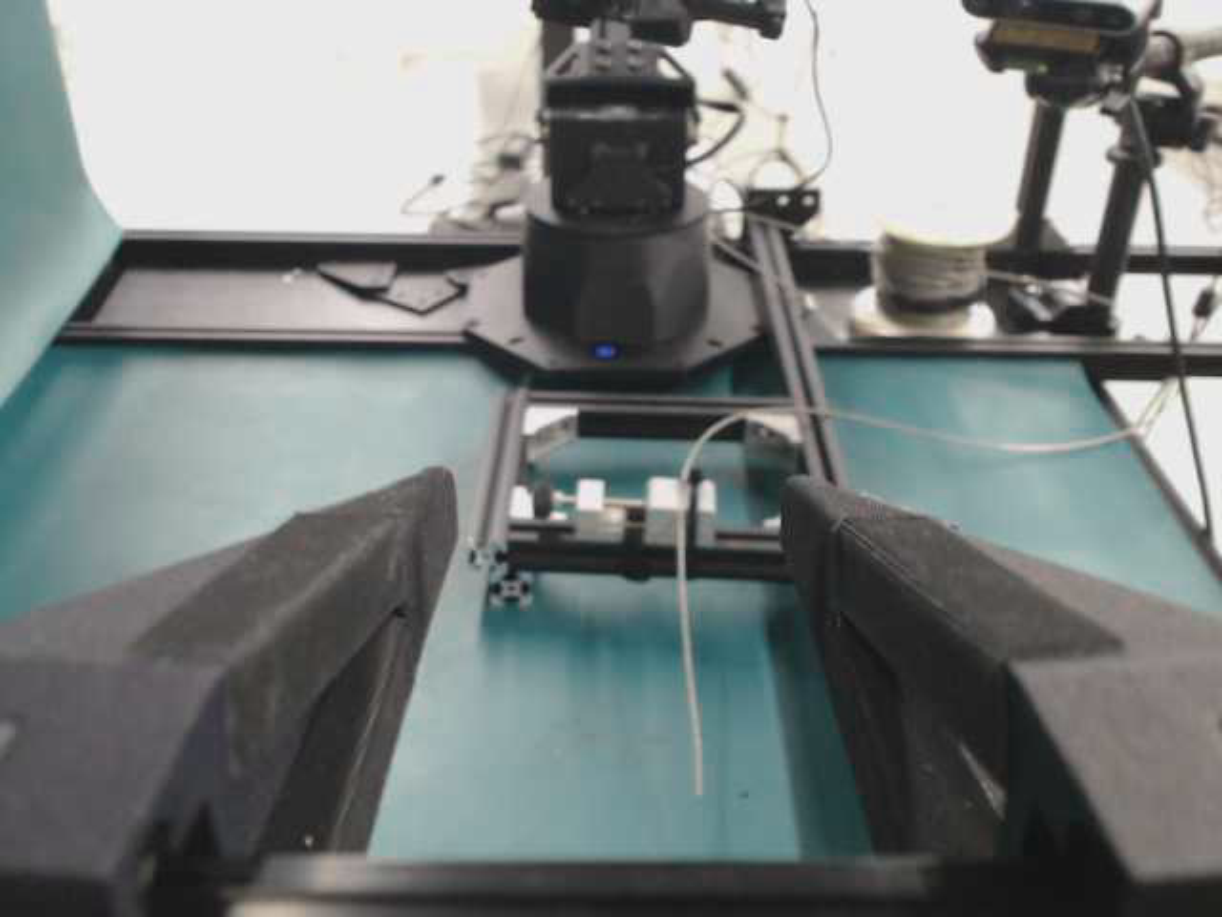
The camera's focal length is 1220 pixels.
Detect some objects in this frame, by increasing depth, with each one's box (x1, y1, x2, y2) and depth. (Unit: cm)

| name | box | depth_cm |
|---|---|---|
| black aluminum frame | [472, 388, 792, 583] | 57.9 |
| white cable spool | [852, 225, 997, 338] | 83.6 |
| black flat plastic part | [317, 262, 466, 315] | 89.6 |

